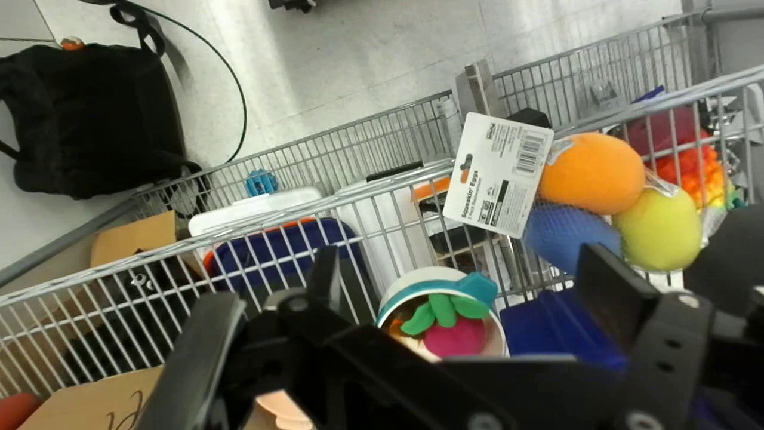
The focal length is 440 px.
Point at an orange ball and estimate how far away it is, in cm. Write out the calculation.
Location: (592, 180)
Opposite edges: (549, 160), (644, 185)
Span in pixels = sqrt((644 - 549)**2 + (185 - 160)**2) = 98 px
Real span ~ 7.8 cm
Depth = focal length * real span / span in pixels = 440 * 7.8 / 98 = 35.0 cm
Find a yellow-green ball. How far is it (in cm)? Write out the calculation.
Location: (659, 224)
Opposite edges: (656, 190), (656, 270)
Span in pixels = 270 - 190 = 80 px
Real span ~ 7.0 cm
Depth = focal length * real span / span in pixels = 440 * 7.0 / 80 = 38.5 cm
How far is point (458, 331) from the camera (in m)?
0.419
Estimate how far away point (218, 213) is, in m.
0.944
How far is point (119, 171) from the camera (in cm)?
93.4
